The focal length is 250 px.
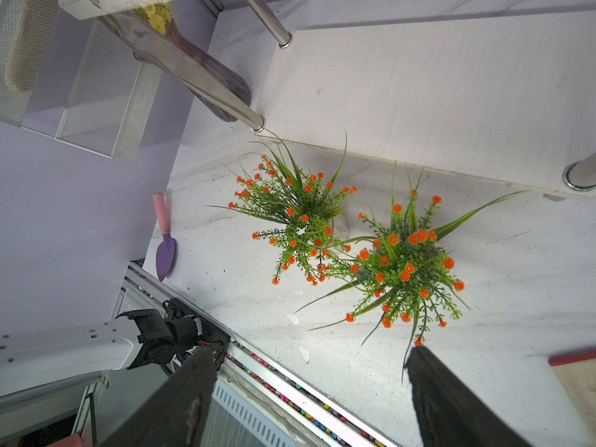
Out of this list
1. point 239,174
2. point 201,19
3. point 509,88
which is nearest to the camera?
point 509,88

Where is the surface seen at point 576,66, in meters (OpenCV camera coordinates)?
(0.315, -0.165, 0.266)

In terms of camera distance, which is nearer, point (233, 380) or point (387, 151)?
point (387, 151)

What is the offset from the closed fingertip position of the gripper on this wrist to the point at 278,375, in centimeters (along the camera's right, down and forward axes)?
(-3.9, 21.0, 37.0)

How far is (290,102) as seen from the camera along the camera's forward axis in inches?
18.04

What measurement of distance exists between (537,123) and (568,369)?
0.874 ft

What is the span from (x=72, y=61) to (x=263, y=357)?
2.184ft

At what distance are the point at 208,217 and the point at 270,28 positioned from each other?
1.289ft

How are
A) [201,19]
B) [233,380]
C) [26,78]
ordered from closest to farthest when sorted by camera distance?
[26,78], [233,380], [201,19]

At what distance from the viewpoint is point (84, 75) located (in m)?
0.522

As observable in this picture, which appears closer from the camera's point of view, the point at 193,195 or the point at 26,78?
the point at 26,78

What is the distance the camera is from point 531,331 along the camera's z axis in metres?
0.303

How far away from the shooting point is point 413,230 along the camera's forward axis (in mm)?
258

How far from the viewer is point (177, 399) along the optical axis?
74 millimetres

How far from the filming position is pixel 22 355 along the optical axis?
30.2cm

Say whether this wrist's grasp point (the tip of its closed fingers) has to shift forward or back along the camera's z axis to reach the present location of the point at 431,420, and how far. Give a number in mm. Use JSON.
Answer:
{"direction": "back", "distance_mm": 17}

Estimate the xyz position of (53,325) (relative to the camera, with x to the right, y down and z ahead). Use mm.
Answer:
(-586, 228, 632)

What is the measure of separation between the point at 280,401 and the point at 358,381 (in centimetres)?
15.4

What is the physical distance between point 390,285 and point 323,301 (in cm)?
20.7

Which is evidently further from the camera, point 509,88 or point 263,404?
point 263,404

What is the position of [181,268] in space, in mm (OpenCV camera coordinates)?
(-285, 102, 632)

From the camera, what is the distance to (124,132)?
1.643ft

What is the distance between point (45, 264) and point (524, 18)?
952 mm

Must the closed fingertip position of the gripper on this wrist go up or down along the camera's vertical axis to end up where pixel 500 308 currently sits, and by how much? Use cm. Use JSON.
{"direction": "down", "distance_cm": 5.5}

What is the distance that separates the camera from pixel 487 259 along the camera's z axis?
0.334 meters

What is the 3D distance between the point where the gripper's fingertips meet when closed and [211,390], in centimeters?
3.9

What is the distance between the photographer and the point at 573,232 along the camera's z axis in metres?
0.296
